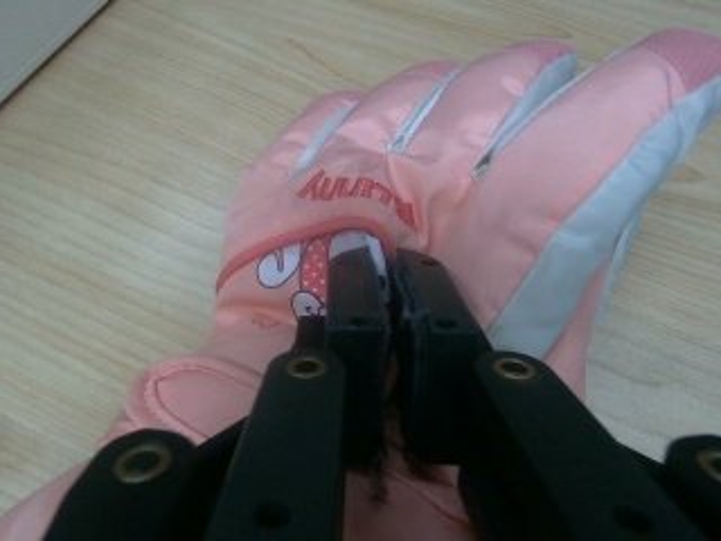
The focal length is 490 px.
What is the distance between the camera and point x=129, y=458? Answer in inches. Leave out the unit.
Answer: 2.2
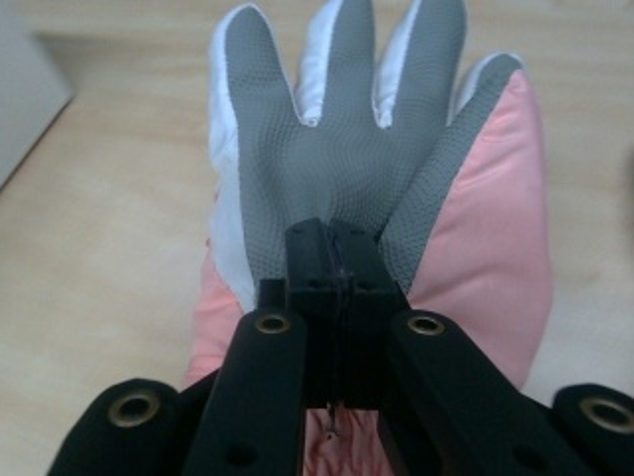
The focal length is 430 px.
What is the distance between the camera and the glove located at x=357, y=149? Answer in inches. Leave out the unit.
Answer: 5.8
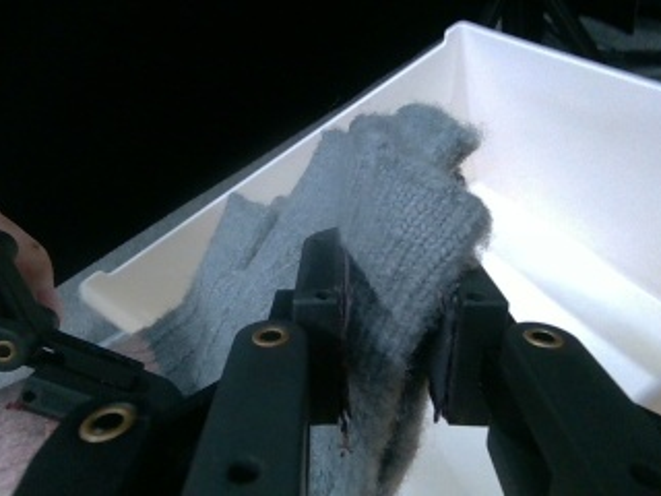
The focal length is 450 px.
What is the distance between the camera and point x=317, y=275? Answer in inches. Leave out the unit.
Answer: 3.4
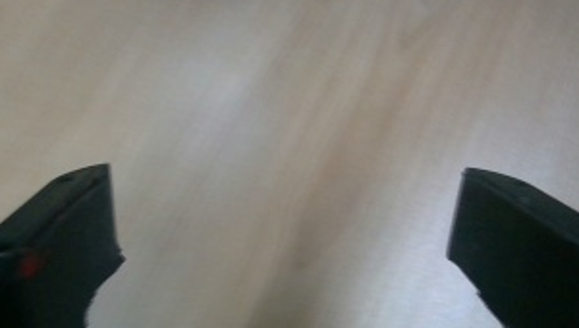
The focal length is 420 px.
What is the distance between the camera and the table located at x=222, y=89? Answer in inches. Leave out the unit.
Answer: 8.3
